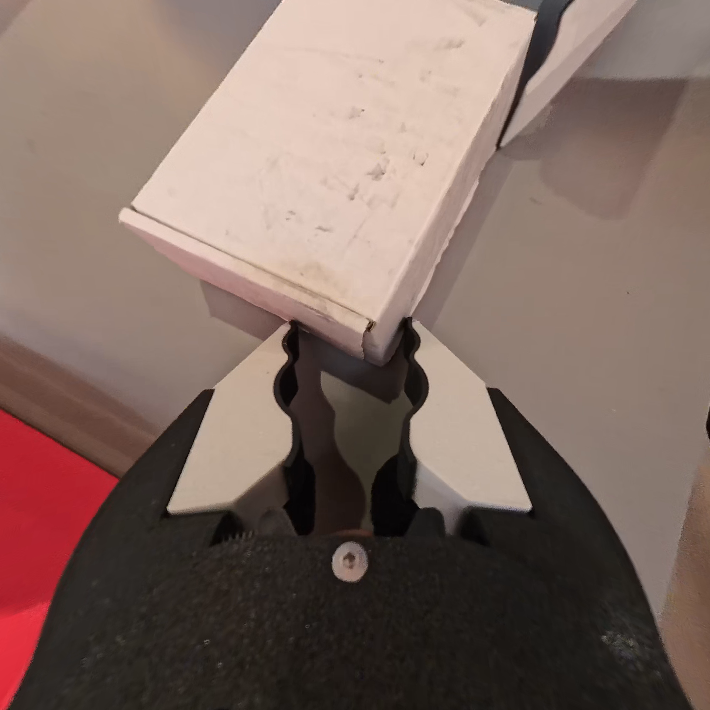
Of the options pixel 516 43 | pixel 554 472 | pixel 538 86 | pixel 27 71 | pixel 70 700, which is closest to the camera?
pixel 70 700

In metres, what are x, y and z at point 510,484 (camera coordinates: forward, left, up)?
(0.066, -0.035, -0.029)

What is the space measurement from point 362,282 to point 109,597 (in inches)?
3.75

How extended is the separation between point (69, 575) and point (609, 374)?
0.653 feet

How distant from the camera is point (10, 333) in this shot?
162 millimetres

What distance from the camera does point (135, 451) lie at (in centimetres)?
14.7

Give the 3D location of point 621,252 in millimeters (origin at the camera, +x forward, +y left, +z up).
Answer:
(158, -141, 55)

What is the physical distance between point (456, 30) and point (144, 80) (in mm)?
199

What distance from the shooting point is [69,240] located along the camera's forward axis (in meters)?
0.172

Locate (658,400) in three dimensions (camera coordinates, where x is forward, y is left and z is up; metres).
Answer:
(0.142, -0.144, -0.022)

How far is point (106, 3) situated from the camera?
0.689 ft

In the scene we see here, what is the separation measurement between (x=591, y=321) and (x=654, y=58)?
0.588ft

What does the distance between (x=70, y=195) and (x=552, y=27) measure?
0.317m

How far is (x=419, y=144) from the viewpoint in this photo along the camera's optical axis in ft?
0.373

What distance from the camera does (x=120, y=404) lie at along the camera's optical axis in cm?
15.2

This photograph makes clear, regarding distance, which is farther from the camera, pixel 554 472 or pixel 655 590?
pixel 655 590

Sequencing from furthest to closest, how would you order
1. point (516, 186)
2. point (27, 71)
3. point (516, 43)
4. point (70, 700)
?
point (27, 71)
point (516, 186)
point (516, 43)
point (70, 700)

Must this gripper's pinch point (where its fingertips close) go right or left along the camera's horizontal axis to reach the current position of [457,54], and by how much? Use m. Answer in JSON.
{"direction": "right", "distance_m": 0.041}

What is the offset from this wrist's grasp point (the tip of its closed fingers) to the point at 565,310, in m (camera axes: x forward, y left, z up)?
(0.000, -0.108, 0.008)

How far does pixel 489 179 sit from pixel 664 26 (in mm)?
159

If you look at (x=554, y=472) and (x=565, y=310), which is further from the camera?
(x=565, y=310)

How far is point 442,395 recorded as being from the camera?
0.091 m

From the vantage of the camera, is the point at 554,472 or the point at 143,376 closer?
the point at 554,472

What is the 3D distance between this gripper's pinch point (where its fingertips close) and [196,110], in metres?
0.176

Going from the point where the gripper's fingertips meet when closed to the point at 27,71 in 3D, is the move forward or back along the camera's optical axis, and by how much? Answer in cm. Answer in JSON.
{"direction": "forward", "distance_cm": 4.7}

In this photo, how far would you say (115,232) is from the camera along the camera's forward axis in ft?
0.565

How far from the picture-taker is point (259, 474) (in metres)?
0.067
